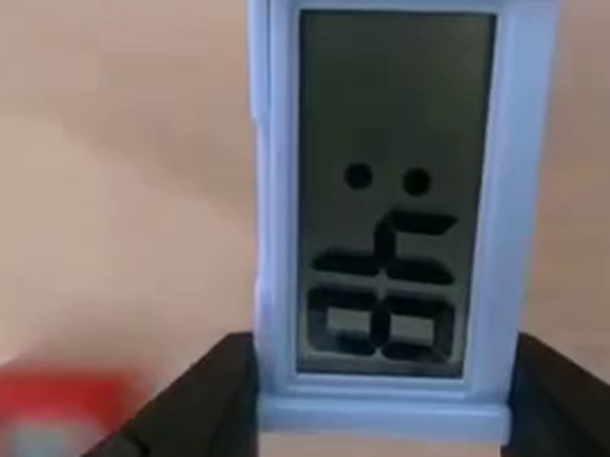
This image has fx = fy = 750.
Need to know how long the digit display is before moving on. Give it in millimetres. 44 mm
